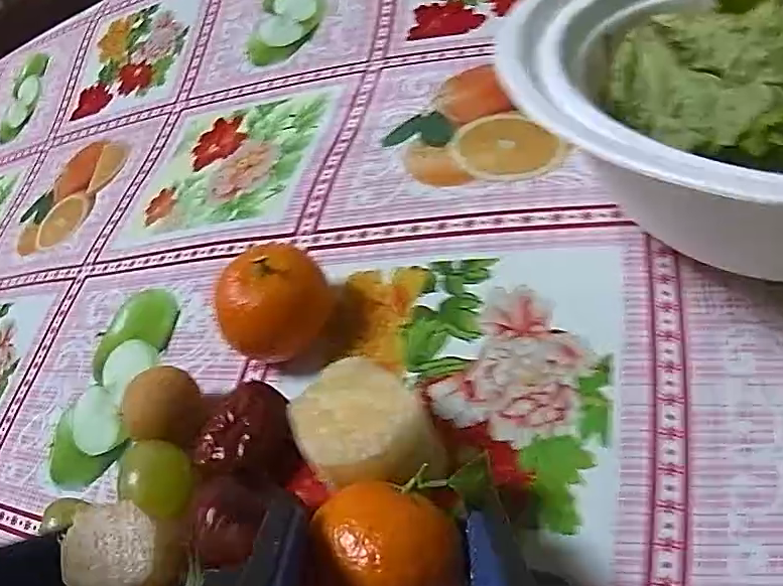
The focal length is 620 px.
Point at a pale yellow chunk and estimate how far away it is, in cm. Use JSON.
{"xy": [362, 421], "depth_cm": 14.0}
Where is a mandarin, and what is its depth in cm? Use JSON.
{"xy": [269, 298], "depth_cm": 17.5}
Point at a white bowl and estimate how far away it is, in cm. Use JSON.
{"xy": [747, 243], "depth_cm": 12.4}
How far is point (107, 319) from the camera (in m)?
0.243
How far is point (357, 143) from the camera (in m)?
0.248
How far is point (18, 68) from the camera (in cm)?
42.2
